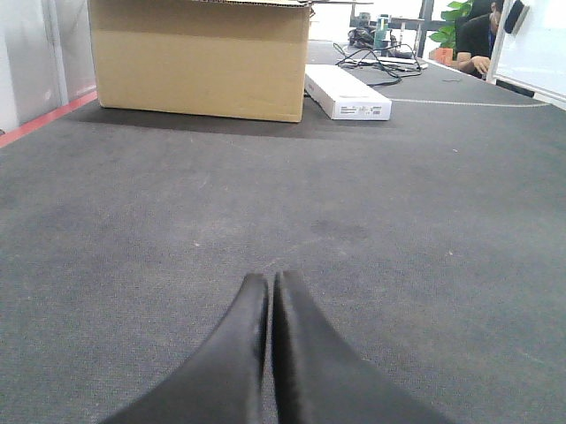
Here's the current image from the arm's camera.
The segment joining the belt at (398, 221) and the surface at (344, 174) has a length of 17 centimetres.
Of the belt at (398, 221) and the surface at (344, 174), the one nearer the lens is the belt at (398, 221).
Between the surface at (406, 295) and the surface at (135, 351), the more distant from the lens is the surface at (406, 295).
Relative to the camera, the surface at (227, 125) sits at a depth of 93 centimetres.
